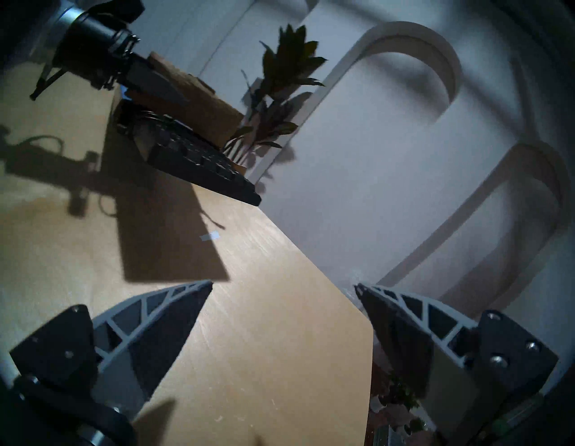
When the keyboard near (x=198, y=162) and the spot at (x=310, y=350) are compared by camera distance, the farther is the spot at (x=310, y=350).
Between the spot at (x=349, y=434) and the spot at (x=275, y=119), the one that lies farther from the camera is the spot at (x=275, y=119).
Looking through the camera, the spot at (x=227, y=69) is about 1.96 metres away.
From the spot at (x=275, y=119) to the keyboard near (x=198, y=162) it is 1.56 metres.
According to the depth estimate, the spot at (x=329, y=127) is 1.71 metres from the camera.
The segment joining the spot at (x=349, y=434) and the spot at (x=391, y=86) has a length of 1.96 metres.
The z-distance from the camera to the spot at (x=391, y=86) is 1.51 metres.
